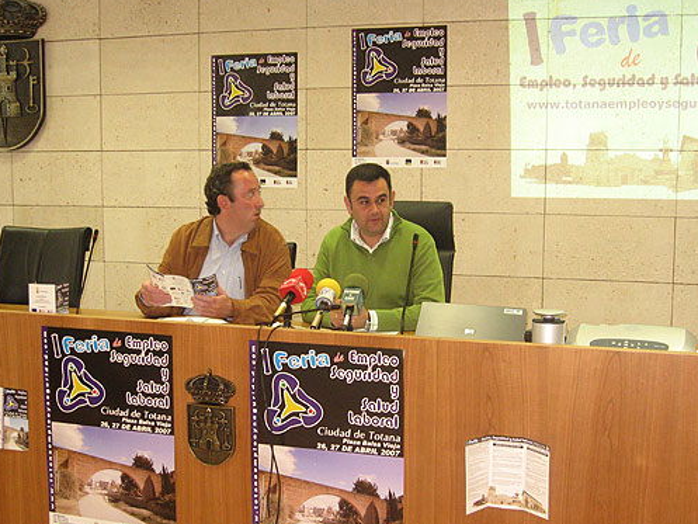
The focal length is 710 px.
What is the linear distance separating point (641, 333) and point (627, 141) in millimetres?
2197

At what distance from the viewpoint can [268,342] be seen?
1599mm

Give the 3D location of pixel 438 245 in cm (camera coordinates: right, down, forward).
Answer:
(38, -7, 301)

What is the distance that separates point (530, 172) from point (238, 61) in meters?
1.81

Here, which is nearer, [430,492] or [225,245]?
[430,492]

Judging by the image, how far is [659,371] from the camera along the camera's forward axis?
1.35 m

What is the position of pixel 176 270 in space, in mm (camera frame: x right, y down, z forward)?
(-651, 32, 2722)

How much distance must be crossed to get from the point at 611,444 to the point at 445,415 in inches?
13.2

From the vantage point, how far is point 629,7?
355cm

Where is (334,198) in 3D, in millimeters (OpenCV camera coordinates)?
(-79, -364, 4108)

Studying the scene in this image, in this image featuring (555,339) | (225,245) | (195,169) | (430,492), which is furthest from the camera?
(195,169)

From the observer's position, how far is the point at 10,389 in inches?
72.0

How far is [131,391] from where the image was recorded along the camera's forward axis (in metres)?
1.72

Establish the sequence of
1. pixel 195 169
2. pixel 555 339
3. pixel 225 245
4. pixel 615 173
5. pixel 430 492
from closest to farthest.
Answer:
pixel 430 492 → pixel 555 339 → pixel 225 245 → pixel 615 173 → pixel 195 169

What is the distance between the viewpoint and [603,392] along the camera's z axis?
1.39 metres

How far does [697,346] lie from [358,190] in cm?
134

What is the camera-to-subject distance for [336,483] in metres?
1.56

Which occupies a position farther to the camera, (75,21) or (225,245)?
(75,21)

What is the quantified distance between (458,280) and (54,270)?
2.07 metres

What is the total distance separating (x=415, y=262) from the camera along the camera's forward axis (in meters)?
2.65

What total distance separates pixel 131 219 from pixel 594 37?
9.56 feet

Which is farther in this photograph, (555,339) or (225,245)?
(225,245)

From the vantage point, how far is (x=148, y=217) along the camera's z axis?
4473mm
